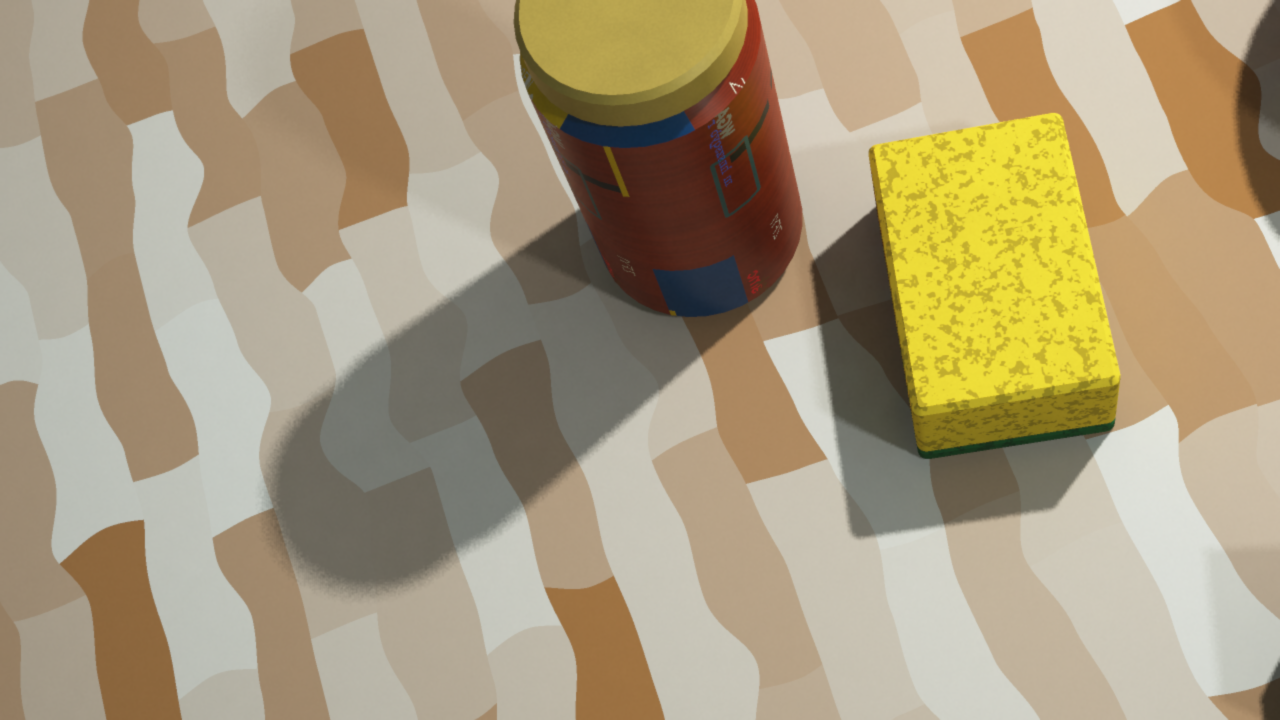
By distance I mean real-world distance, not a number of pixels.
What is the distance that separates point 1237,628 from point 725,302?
0.614 feet

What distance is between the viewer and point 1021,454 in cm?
57.8

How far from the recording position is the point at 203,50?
70.2cm

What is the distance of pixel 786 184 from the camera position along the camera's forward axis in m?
0.581

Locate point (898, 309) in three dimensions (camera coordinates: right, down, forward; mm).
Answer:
(79, -15, 563)

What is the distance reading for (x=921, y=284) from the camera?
56.4cm

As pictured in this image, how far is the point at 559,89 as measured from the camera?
1.646 feet

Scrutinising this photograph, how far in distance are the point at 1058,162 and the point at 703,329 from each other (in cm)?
12.7

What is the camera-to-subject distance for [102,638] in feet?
2.006

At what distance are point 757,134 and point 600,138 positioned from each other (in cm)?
5.2

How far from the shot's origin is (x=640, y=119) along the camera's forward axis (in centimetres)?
50.4

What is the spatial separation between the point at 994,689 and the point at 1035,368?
96mm

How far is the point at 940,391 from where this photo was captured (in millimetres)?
549

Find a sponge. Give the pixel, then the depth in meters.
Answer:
[994,287], 0.559 meters

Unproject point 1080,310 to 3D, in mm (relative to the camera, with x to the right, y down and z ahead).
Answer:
(131, -15, 551)

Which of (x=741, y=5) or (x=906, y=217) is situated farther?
(x=906, y=217)

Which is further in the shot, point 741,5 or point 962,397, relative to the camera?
point 962,397

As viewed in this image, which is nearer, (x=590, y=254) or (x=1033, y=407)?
(x=1033, y=407)
